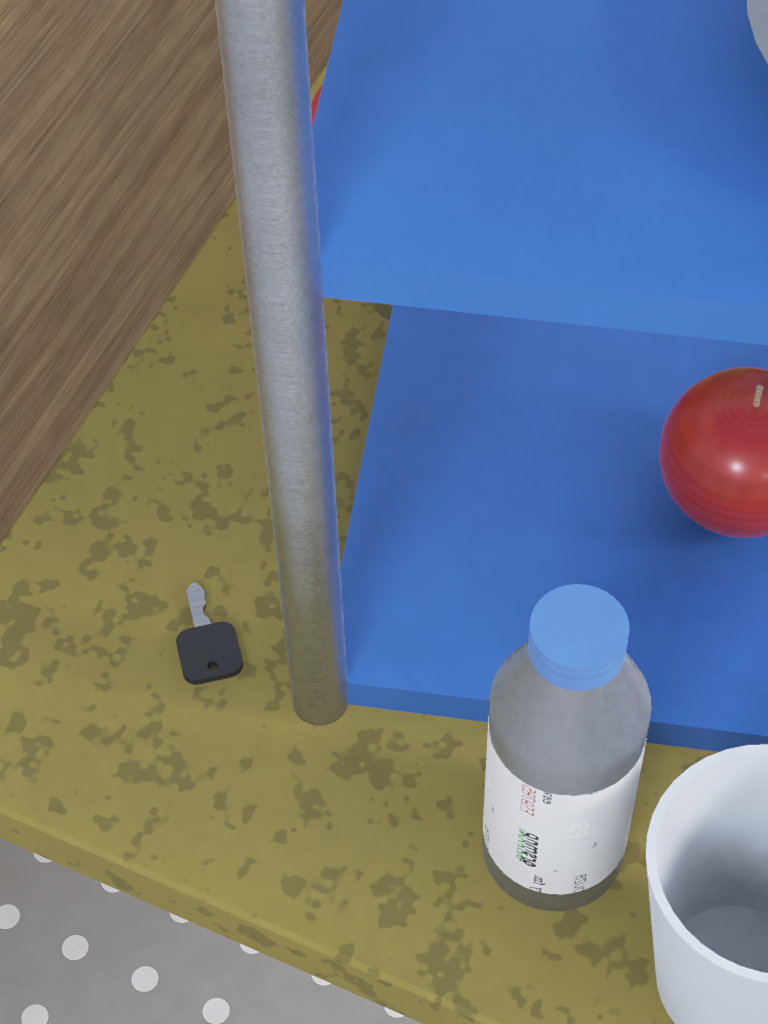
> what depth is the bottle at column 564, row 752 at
That's 63.2cm.
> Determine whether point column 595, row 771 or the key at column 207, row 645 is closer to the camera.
Closer: point column 595, row 771
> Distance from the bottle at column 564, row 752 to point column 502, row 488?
Around 19.6cm.
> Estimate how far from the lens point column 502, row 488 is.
The depth is 80.8cm.
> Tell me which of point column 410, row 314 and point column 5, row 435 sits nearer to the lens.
That's point column 410, row 314.
